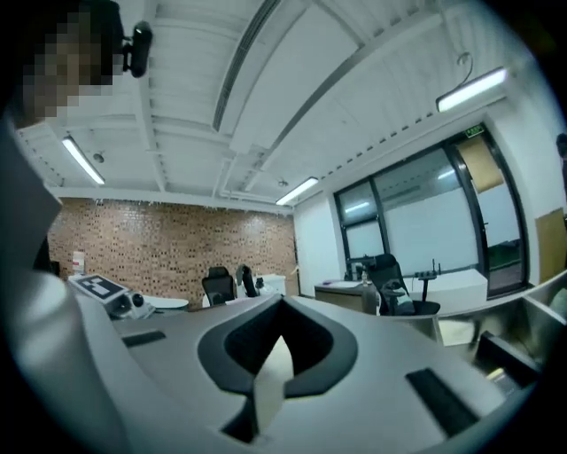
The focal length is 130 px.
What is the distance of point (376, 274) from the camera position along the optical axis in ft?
4.705

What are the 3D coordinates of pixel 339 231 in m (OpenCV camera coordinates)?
(1.283, 0.107, 2.923)

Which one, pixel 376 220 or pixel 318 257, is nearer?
pixel 376 220

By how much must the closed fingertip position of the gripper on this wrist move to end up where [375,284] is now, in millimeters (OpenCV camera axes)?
(1112, 632, 1259)

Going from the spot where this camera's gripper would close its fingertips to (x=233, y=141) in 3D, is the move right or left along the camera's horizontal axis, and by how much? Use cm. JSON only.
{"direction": "left", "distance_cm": 57.2}

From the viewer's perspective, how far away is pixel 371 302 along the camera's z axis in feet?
4.750

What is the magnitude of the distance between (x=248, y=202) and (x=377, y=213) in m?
2.904

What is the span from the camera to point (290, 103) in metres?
1.014

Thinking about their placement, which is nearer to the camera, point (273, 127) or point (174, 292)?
point (273, 127)

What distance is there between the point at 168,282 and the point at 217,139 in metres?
2.880

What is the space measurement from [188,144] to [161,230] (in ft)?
6.202

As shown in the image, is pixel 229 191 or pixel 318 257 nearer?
pixel 229 191

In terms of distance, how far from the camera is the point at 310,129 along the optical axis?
5.613ft

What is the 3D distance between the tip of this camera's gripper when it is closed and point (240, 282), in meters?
2.372

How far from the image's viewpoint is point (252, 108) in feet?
3.359

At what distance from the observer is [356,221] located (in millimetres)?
2708

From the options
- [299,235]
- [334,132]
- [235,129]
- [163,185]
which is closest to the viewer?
[235,129]

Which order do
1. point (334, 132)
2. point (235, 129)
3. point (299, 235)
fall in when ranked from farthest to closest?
point (299, 235), point (334, 132), point (235, 129)

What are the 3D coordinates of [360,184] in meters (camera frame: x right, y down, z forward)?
(1.691, -0.930, 2.658)

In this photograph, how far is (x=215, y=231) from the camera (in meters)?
2.912

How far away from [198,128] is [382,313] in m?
3.172

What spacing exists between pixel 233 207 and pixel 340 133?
2.669 m

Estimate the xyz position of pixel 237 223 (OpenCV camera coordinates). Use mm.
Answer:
(-1115, -103, 3219)

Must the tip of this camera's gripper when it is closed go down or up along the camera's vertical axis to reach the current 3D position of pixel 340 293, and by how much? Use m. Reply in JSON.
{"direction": "down", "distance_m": 0.826}

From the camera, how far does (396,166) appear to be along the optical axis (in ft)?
6.656

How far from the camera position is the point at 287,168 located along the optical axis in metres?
2.575

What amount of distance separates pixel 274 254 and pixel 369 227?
241.6 cm
